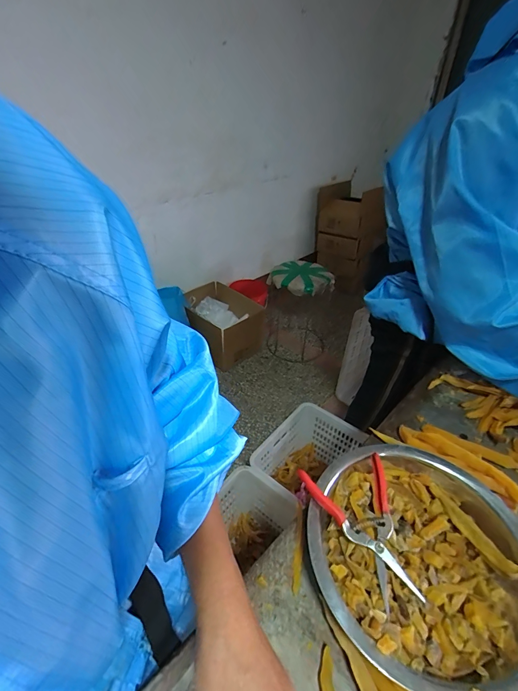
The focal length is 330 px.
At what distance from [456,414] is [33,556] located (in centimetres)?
71.9

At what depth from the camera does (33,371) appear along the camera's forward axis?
0.143 metres

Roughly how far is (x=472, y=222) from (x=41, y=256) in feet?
2.026

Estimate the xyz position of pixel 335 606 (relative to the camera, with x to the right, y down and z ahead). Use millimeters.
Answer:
(82, 282, 358)

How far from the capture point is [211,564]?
0.263m

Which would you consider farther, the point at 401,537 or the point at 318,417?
the point at 318,417

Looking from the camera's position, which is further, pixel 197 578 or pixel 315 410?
pixel 315 410

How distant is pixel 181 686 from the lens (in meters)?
0.355

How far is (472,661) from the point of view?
34.9cm

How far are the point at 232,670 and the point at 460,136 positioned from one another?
0.760 metres

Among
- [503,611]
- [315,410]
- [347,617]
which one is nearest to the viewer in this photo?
[347,617]

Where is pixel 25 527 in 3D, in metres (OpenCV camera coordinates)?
(-0.101, 0.078, 0.143)

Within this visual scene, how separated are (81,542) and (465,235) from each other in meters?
0.653

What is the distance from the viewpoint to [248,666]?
0.226 metres

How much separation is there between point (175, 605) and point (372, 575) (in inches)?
9.31

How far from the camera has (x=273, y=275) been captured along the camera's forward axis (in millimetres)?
1759

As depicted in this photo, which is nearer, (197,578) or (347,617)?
(197,578)

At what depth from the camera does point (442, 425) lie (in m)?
0.633

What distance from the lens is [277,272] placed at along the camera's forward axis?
1.790m

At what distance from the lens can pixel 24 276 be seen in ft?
0.451

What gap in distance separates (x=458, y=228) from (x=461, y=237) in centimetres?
1.8

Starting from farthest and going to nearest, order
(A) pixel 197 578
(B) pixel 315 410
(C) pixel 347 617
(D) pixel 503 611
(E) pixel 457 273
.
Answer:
1. (B) pixel 315 410
2. (E) pixel 457 273
3. (D) pixel 503 611
4. (C) pixel 347 617
5. (A) pixel 197 578

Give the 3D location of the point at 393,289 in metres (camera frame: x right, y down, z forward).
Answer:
(0.322, -0.135, 0.793)
